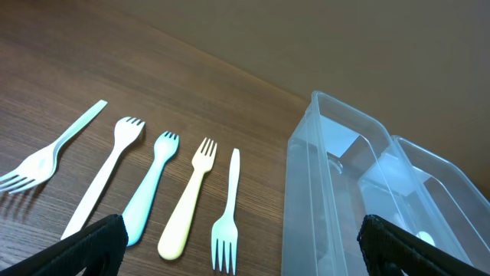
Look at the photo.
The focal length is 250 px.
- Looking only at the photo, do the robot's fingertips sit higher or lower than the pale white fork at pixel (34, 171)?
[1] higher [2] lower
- [2]
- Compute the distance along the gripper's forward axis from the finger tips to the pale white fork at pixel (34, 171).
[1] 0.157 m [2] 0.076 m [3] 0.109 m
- [3]
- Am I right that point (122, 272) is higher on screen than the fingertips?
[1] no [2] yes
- [1]
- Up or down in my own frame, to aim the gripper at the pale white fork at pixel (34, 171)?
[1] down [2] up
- [1]
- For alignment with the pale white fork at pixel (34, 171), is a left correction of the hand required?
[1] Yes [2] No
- [1]
